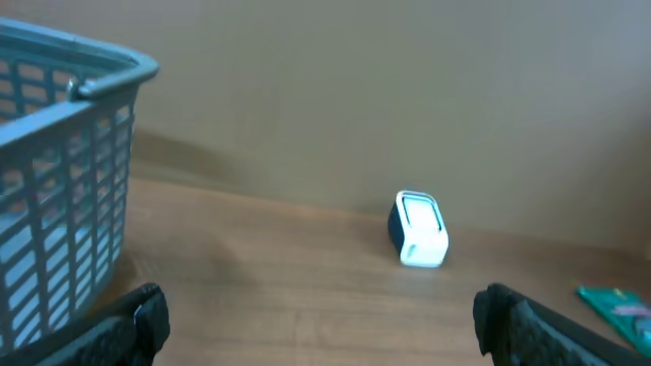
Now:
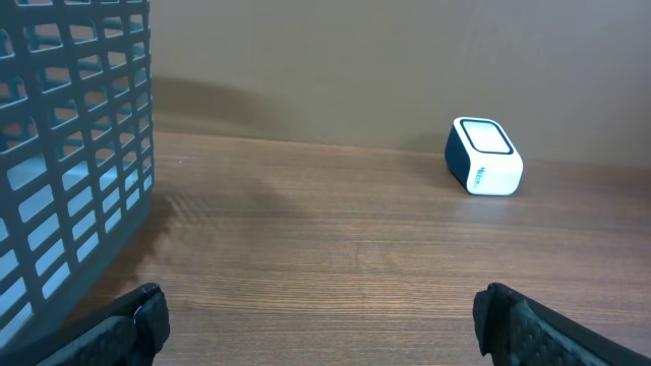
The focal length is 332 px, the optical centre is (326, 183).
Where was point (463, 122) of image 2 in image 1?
[404, 199]
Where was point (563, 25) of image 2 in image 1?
[492, 126]
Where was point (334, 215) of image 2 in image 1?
[280, 283]
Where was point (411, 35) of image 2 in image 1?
[366, 120]
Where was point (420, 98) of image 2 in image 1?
[371, 170]
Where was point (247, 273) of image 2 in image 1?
[197, 345]
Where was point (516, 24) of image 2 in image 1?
[454, 121]
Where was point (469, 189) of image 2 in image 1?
[402, 261]
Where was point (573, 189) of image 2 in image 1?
[491, 262]
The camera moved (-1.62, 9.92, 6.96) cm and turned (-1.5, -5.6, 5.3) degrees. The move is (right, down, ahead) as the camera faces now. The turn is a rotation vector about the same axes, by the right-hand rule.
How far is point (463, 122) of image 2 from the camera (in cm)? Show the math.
Match in image 1: (404, 199)
Lens distortion: small
Without the rotation = (404, 199) rotated by (1.5, 5.6, -5.3) degrees = (440, 182)
Shift in y = 182 - 122 = 60 px
Pixels from centre = 182 - 183 = -1 px
Depth = (focal length * move down - pixels from centre * move ahead) / shift = (332 * 9.92 - (-1) * 6.96) / 60 = (3293.44 - (-6.96)) / 60 = 3300.4 / 60 = 55.0 cm
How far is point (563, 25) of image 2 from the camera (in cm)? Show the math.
Match in image 1: (492, 126)
Lens distortion: small
Without the rotation = (492, 126) rotated by (1.5, 5.6, -5.3) degrees = (529, 96)
Shift in y = 96 - 25 = 71 px
Pixels from centre = 96 - 183 = -87 px
Depth = (focal length * move down - pixels from centre * move ahead) / shift = (332 * 9.92 - (-87) * 6.96) / 71 = (3293.44 - (-605.52)) / 71 = 3898.96 / 71 = 54.9 cm
